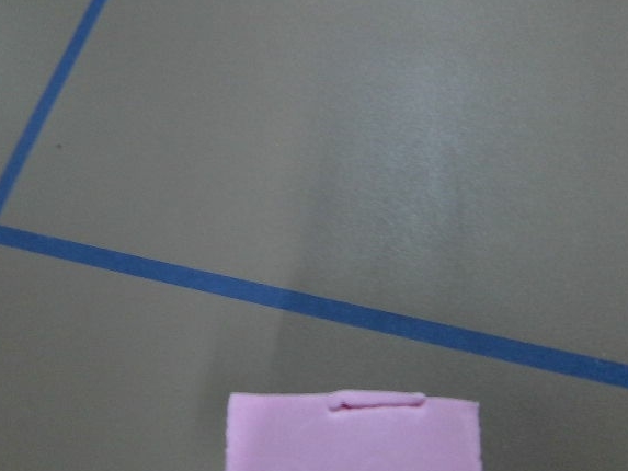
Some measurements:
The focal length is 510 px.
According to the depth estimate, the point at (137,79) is 30.0 centimeters from the camera.
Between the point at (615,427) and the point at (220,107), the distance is 24.8 centimeters.
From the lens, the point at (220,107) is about 28.9 centimeters away.
